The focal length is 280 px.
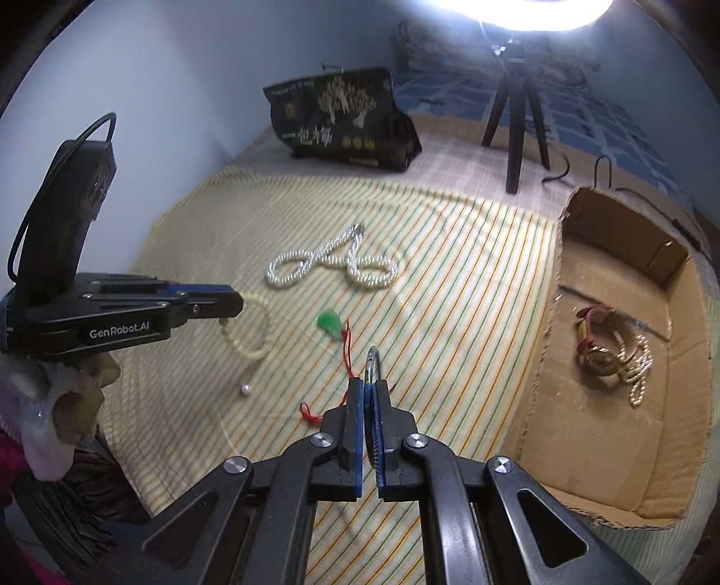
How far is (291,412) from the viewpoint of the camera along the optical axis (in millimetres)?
202

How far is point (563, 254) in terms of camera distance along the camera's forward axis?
0.213 metres

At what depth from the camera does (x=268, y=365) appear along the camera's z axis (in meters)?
0.228

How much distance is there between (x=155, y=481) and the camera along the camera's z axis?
18.5cm

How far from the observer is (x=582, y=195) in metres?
0.184

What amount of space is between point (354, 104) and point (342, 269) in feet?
0.742

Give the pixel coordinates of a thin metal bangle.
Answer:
(372,360)

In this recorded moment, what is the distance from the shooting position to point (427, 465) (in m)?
0.069

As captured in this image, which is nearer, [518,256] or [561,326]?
[561,326]

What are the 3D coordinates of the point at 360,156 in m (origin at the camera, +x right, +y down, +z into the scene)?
(-0.002, -0.218, 0.344)

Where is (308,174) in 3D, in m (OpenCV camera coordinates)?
(-0.081, -0.209, 0.376)

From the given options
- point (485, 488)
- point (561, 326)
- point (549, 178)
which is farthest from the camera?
point (549, 178)

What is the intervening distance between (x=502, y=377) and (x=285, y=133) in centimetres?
46.3

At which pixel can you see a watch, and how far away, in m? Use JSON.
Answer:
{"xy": [599, 356], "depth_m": 0.145}

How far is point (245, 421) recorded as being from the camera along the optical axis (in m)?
0.206

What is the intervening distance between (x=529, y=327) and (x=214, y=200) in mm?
483

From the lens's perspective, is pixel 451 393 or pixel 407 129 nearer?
pixel 451 393

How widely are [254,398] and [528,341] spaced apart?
228 mm

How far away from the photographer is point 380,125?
287 mm

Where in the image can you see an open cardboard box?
(666, 509)
